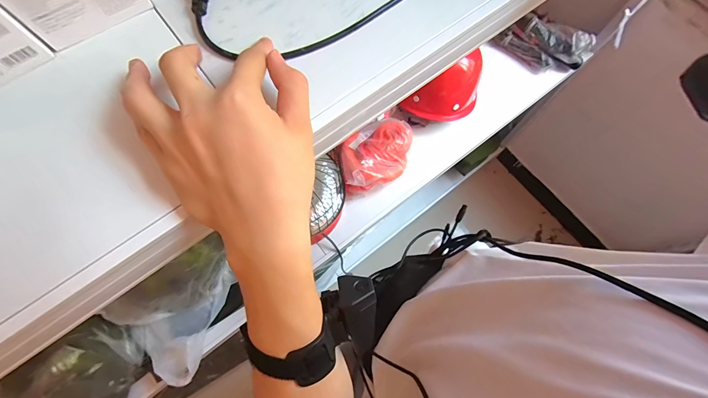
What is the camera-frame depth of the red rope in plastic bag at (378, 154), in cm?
76.7
